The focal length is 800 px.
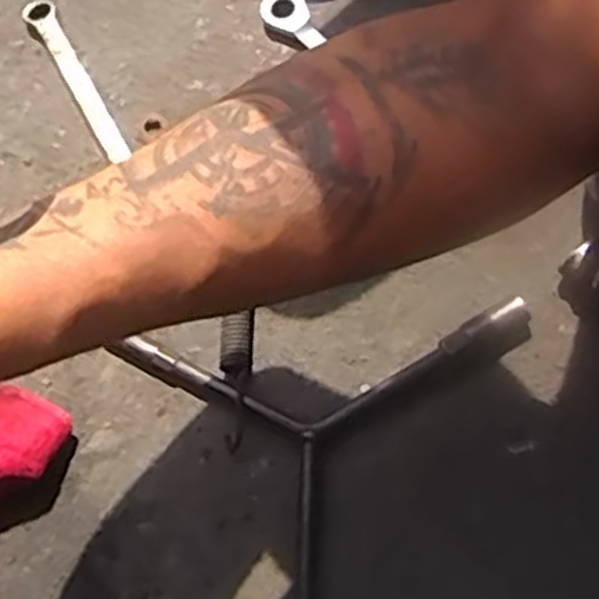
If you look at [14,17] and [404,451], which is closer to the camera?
[404,451]

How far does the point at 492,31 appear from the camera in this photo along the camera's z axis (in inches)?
9.01

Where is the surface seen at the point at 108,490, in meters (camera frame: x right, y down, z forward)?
(-0.094, 0.095, 0.443)

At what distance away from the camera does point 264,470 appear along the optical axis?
0.42 meters

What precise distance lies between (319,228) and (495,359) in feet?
0.76

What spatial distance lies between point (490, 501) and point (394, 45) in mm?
254

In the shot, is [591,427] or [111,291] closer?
[111,291]

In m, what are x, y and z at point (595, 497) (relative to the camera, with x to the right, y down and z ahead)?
(0.147, 0.098, 0.393)

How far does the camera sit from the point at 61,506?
1.459 ft

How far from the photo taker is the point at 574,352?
1.343ft

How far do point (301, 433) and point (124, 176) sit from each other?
0.738 ft

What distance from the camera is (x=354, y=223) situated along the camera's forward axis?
22.4 cm

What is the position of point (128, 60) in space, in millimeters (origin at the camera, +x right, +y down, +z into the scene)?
(-110, -156, 532)

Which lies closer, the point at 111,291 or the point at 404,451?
the point at 111,291

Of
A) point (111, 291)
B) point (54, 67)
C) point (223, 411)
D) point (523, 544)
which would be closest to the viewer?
point (111, 291)

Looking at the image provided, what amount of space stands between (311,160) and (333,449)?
0.23m

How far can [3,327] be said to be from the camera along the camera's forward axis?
20.8 centimetres

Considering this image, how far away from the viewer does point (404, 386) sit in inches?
16.44

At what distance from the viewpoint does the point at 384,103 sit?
0.23 metres

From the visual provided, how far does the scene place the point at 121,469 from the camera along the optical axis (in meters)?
0.45

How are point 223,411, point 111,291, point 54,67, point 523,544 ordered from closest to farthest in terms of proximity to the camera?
point 111,291 < point 523,544 < point 223,411 < point 54,67

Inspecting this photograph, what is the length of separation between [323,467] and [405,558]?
0.06 m

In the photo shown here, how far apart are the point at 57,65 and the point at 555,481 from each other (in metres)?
0.40
